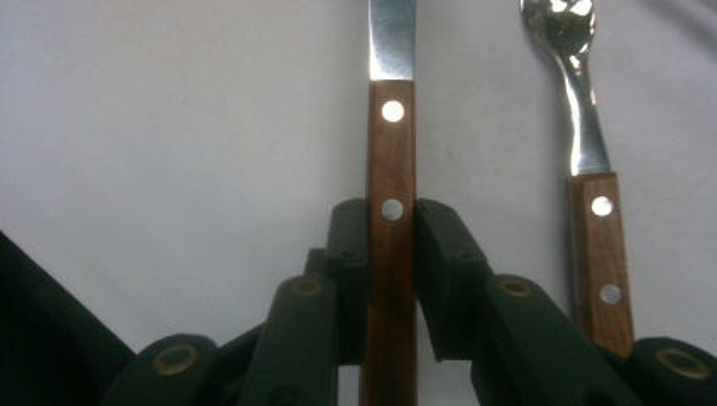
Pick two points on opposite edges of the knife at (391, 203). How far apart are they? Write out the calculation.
Actual size ≈ 1.1 cm
Opposite edges: (367, 203), (415, 203)
Size in the image = 415 - 367 = 48 px
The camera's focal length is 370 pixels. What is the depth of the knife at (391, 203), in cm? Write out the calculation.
Distance = focal length · actual size / size in the image = 370 · 1.1 / 48 = 8.5 cm
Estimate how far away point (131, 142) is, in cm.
13.7
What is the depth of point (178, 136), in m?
0.14
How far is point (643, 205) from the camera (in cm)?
12.3
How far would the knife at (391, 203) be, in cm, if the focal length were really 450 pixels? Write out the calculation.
Distance = focal length · actual size / size in the image = 450 · 1.1 / 48 = 10.3 cm
